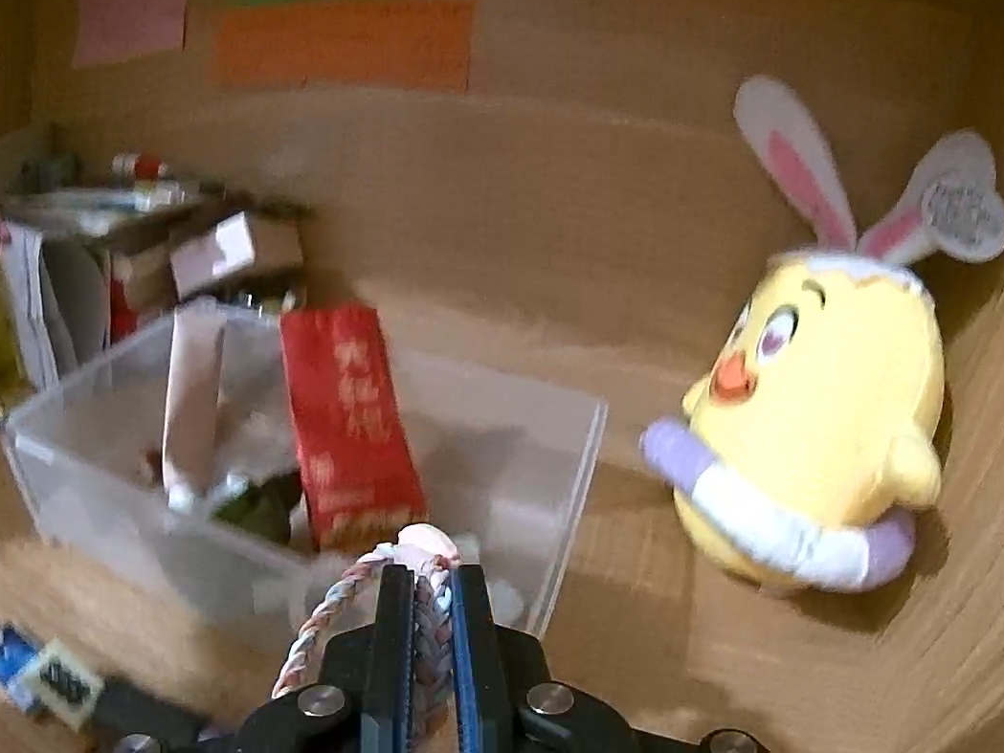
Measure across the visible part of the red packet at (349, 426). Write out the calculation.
True size ≈ 5.3 cm
Opposite edges: (297, 437), (398, 417)
Size in the image = √((398 - 297)² + (437 - 417)²) = 103 px
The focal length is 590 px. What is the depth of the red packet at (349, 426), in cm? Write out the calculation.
Distance = focal length · true size / size in the image = 590 · 5.3 / 103 = 30.4 cm
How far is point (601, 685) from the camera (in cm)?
23.8
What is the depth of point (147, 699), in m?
0.19
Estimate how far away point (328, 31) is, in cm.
34.0
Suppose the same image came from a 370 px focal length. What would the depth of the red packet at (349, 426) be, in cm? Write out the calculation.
Distance = focal length · true size / size in the image = 370 · 5.3 / 103 = 19.0 cm
